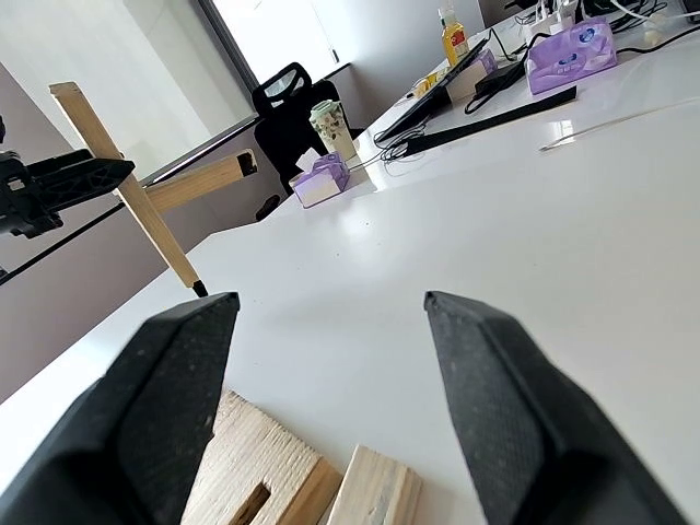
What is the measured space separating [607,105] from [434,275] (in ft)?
1.104

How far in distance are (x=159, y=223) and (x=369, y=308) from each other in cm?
21.8

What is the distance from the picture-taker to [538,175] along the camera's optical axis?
36.4 cm

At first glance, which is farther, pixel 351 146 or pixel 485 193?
pixel 351 146

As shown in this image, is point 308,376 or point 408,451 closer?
point 408,451

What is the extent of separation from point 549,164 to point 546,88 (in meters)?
0.286

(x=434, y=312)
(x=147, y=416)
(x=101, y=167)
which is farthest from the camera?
(x=101, y=167)

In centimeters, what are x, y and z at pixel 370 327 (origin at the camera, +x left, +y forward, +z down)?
(-2.8, 30.5, 4.2)

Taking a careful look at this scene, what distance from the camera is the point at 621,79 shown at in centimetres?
44.8

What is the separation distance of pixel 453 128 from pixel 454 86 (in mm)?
230

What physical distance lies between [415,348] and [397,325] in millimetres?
34

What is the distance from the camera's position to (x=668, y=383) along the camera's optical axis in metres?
0.160

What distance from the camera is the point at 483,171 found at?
441 mm

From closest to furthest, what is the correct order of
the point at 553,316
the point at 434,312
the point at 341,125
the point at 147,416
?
the point at 147,416
the point at 434,312
the point at 553,316
the point at 341,125

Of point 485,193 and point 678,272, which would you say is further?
point 485,193

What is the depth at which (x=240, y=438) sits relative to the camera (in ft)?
0.788

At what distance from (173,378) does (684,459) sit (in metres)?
0.199

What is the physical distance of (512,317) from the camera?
2.86 inches

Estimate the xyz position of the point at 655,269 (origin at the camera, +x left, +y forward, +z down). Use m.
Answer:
(-0.200, 0.210, -0.008)

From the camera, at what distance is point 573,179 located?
328 millimetres

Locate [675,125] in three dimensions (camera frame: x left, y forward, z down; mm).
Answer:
(-322, 313, -150)

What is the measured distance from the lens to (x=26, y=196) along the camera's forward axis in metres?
0.249

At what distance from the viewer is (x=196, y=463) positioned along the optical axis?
78mm
